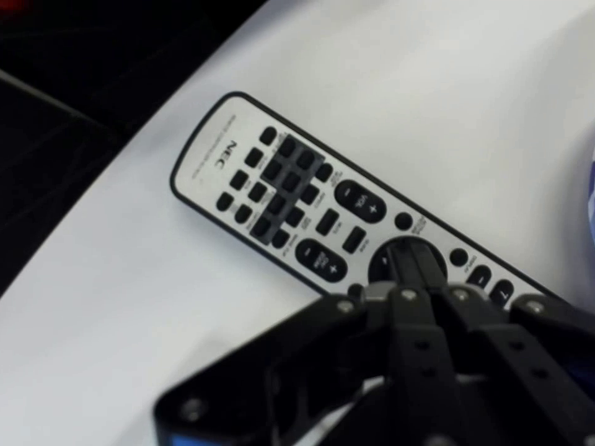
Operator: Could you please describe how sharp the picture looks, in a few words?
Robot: Slightly soft and blurry
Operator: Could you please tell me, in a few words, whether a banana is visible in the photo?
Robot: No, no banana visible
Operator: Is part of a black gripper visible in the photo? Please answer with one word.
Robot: Yes
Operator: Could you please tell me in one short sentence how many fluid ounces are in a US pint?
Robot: There are 16 US fluid ounces in a US pint.
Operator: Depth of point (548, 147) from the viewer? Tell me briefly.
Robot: 0.189 m.
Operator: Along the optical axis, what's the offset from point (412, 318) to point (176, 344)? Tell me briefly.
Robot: Looks like 0.086 m.
